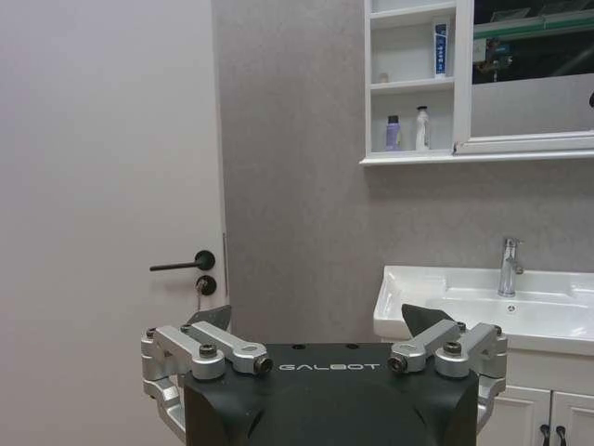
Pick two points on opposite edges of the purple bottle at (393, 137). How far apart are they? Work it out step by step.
True span ≈ 9.7 cm
Opposite edges: (393, 115), (393, 150)
Span in the image = 150 - 115 = 35 px
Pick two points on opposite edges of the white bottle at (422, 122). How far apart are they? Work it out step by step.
True span ≈ 12.1 cm
Opposite edges: (422, 106), (422, 150)
Span in the image = 150 - 106 = 44 px
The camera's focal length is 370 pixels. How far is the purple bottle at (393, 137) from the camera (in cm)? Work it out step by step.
Distance = focal length * true span / span in the image = 370 * 9.7 / 35 = 102.5 cm
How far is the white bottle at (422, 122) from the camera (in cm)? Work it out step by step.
Distance = focal length * true span / span in the image = 370 * 12.1 / 44 = 101.8 cm
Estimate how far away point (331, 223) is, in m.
1.229
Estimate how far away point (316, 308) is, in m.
1.301
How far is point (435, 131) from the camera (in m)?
1.075
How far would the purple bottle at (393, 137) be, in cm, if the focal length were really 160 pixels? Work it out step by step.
Distance = focal length * true span / span in the image = 160 * 9.7 / 35 = 44.3 cm
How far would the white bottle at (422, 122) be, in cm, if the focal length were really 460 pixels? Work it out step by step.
Distance = focal length * true span / span in the image = 460 * 12.1 / 44 = 126.5 cm
